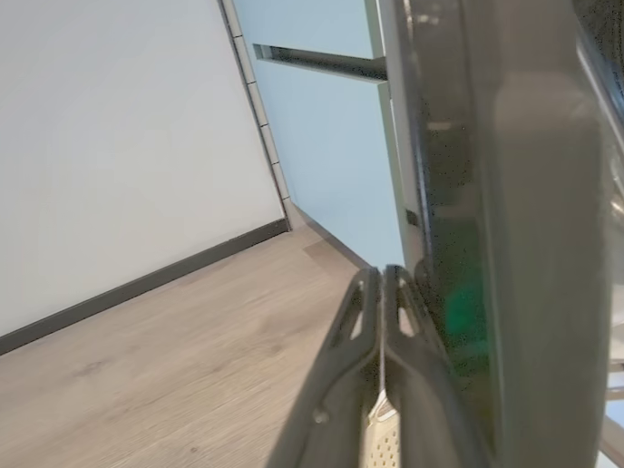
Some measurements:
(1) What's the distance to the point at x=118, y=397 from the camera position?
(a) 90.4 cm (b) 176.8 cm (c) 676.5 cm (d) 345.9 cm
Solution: a
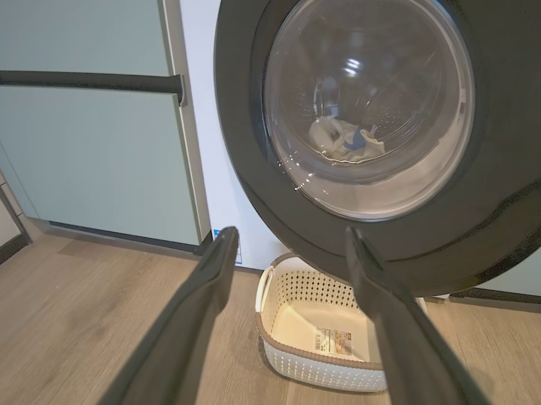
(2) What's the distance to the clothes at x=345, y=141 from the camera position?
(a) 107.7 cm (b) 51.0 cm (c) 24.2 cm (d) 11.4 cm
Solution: b
